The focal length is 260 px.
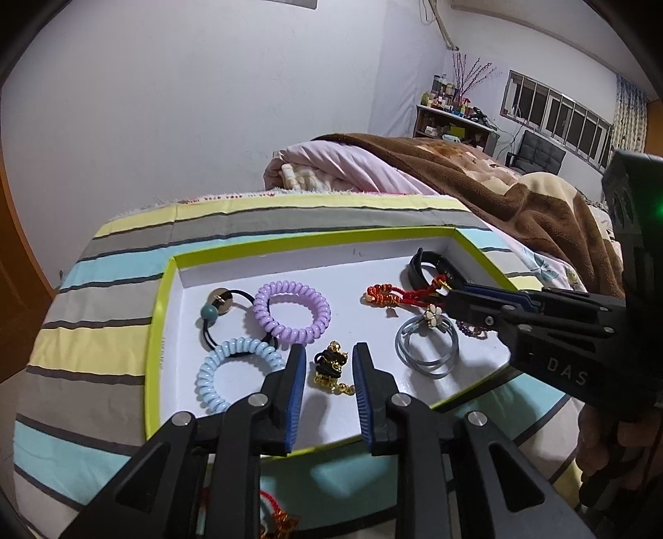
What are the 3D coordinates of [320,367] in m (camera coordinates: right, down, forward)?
(-0.004, 0.048, 0.144)

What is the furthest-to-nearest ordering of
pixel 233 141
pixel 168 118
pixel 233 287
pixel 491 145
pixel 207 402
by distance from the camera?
pixel 491 145, pixel 233 141, pixel 168 118, pixel 233 287, pixel 207 402

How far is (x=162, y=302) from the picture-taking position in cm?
14.2

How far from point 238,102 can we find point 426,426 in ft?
4.207

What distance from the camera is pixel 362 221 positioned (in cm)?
29.6

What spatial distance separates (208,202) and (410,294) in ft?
0.888

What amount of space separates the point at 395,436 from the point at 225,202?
0.318 m

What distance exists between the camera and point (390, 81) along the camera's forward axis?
4.630ft

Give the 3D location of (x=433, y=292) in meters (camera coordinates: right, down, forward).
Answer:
(0.083, 0.006, 0.189)

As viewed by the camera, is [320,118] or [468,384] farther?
[320,118]

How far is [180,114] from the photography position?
0.748 m

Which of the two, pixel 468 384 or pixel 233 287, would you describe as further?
pixel 233 287

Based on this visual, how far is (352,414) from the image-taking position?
5.21 inches

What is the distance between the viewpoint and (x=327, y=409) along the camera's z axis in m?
0.133

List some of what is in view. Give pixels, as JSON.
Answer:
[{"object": "grey bangles", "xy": [427, 346]}, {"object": "black-and-gold hair tie", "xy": [329, 366]}, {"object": "striped bedcover", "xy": [103, 265]}]

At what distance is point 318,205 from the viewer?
31.3 cm

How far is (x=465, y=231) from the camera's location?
0.308 meters

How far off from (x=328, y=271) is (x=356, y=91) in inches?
64.73
